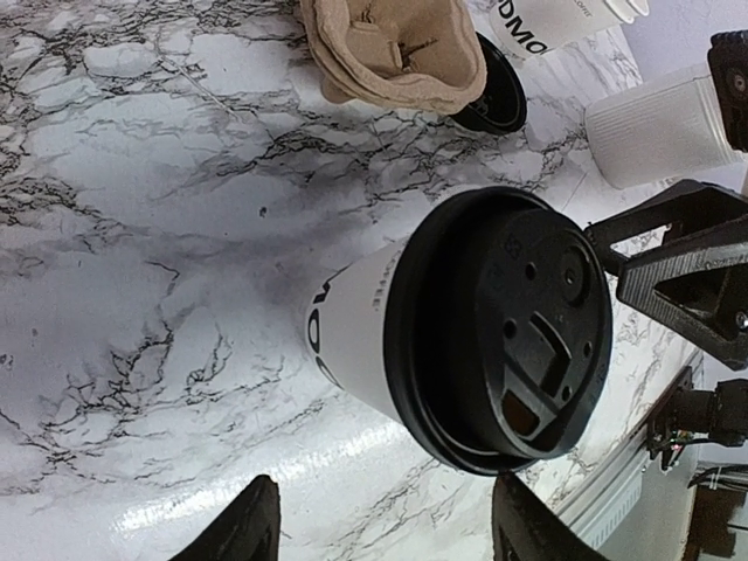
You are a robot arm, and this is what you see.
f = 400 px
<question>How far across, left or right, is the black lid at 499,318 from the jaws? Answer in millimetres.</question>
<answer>My estimate is 27 mm to the right.</answer>
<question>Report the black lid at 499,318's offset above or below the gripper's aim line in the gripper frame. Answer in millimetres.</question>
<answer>44 mm up relative to the gripper axis.</answer>
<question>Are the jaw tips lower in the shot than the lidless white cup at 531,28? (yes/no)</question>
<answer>Yes.</answer>
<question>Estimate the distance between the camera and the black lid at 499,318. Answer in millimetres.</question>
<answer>Close to 89 mm.</answer>
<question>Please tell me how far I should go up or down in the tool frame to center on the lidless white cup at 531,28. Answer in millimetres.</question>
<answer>175 mm up relative to the gripper axis.</answer>
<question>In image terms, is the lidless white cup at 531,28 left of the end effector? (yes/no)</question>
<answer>No</answer>
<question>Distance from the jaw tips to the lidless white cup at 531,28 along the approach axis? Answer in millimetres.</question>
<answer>Looks like 274 mm.</answer>
